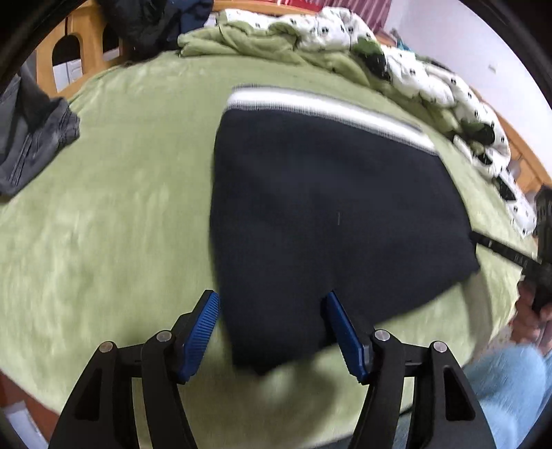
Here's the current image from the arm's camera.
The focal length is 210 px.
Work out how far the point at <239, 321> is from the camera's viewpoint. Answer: 11.7 cm.
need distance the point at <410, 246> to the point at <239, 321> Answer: 14.7 cm.
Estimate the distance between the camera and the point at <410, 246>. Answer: 15.4 cm.
